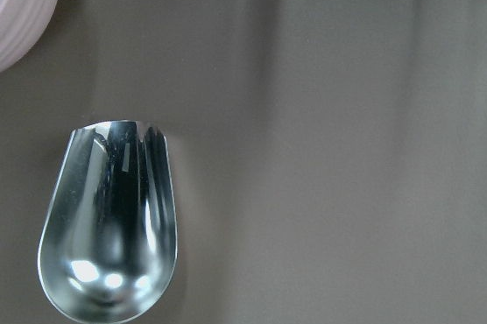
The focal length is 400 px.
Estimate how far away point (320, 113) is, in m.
0.30
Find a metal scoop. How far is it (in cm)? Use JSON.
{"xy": [108, 247], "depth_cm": 28.2}
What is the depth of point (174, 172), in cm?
30.8
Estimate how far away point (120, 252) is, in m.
0.28
